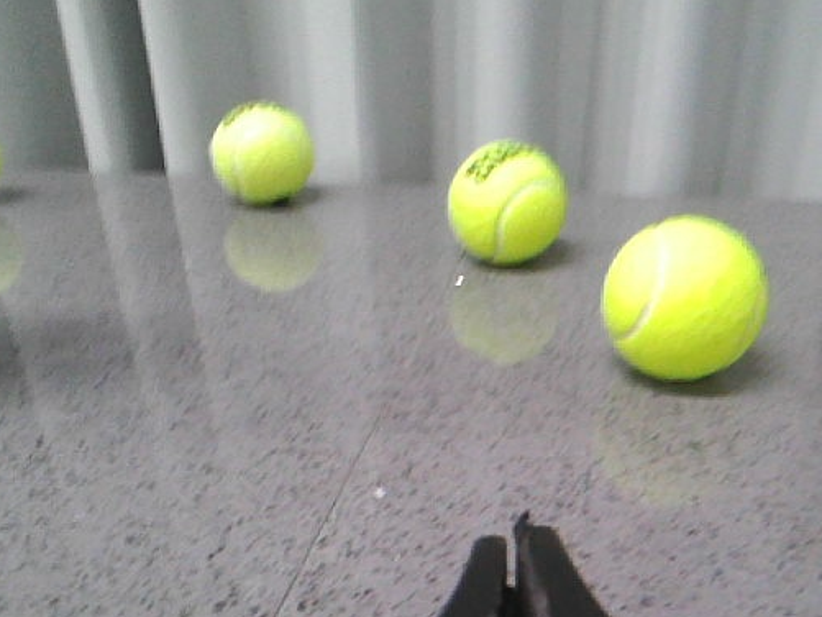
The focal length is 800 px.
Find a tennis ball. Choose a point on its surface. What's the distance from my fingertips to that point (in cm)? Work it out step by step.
Where the fingertips would meet: at (517, 591), depth ≈ 11.7 cm
Tennis ball: at (509, 197), depth ≈ 43.3 cm
Ahead = object depth - fingertip depth = 43.3 - 11.7 = 31.6 cm
Right of the fingertips ≈ -0.3 cm
Down from the fingertips ≈ -12.7 cm
Distance = sqrt(ahead^2 + right^2 + down^2) = sqrt(31.6^2 + (-0.3)^2 + (-12.7)^2) = 34.1 cm
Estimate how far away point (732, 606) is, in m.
0.22
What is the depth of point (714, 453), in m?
0.29
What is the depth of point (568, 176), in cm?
63.2
